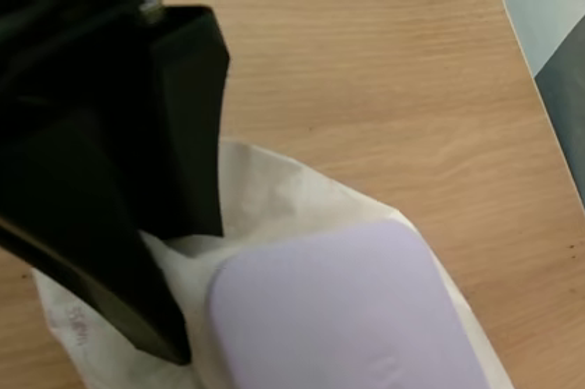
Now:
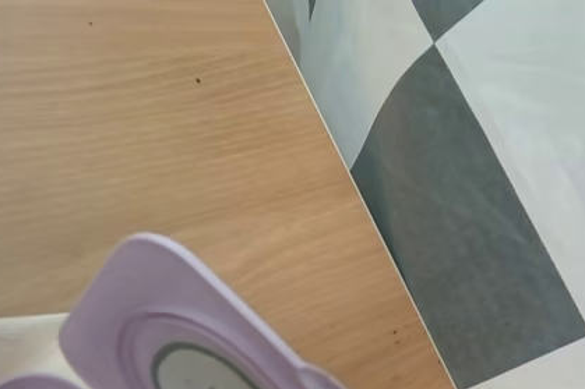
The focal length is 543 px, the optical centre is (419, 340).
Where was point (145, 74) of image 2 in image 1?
out of view
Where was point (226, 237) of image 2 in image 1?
[432, 133]
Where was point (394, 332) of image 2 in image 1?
[571, 247]
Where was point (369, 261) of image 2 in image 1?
[552, 176]
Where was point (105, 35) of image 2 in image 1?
out of view
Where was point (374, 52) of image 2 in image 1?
out of view
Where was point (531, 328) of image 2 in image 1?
out of view
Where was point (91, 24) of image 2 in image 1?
out of view
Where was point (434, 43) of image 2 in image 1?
out of view
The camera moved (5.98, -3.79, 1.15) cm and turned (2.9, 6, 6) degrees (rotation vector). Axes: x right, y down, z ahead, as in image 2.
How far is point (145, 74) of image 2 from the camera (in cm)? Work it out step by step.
In image 1: out of view, so can't triangulate
Depth ≈ 25.8 cm
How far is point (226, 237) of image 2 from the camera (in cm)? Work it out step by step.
In image 1: (432, 133)
Lens distortion: small
Corrected for the turn = (432, 133) rotated by (-2.9, -6, -6) degrees = (355, 166)
Shift in x = 355 - 226 = 129 px
Pixels from centre = 355 - 419 = -64 px
Depth = (focal length · move right - pixels from centre · move ahead) / shift = (543 · 5.98 - (-64) · 1.15) / 129 = (3247.14 - (-73.6)) / 129 = 3320.74 / 129 = 25.7 cm
